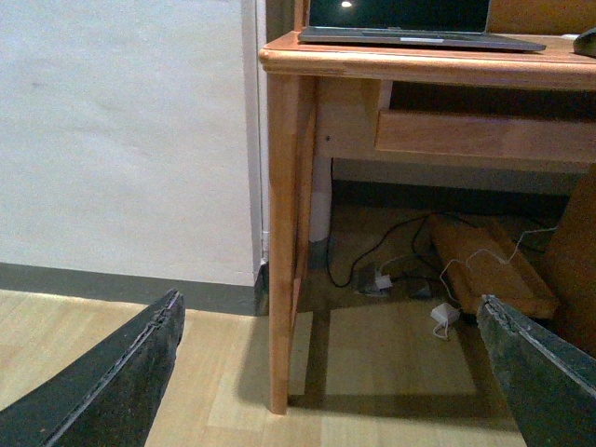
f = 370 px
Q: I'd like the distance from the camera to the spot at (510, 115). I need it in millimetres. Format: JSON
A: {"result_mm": 423}
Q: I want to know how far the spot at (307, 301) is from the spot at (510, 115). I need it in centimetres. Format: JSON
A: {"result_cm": 81}
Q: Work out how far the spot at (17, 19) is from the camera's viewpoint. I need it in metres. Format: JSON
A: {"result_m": 0.70}
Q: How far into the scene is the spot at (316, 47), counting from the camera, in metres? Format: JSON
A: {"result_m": 0.42}
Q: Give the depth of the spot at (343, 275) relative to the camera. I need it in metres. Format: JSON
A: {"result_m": 1.23}
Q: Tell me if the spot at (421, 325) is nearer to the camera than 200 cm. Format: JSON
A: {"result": true}
